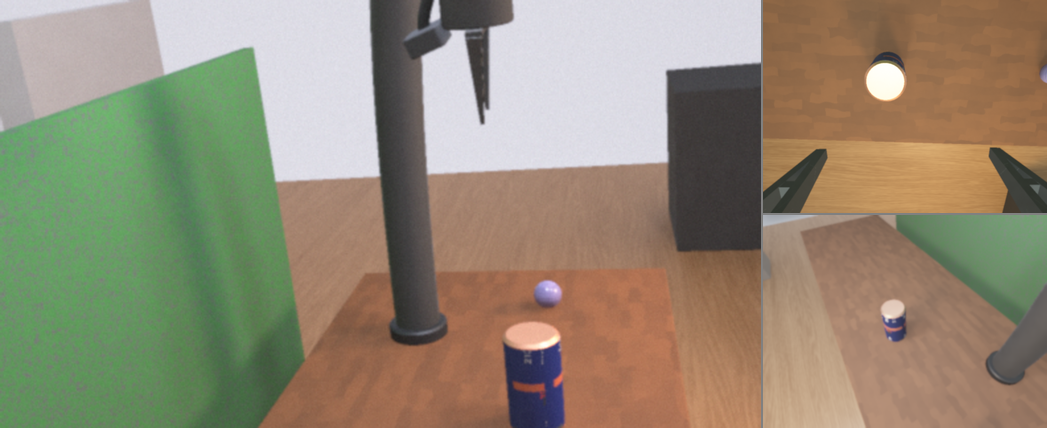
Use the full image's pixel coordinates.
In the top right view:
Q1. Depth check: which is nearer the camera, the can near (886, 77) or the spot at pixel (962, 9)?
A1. the can near (886, 77)

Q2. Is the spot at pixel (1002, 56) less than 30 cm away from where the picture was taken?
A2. no

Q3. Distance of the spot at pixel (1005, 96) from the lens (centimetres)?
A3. 48.6 cm

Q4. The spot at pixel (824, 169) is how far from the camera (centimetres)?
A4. 162.2 cm

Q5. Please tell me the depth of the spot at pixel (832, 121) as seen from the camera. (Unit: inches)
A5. 19.4 in

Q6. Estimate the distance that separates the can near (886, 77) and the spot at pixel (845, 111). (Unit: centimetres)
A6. 18.6 cm

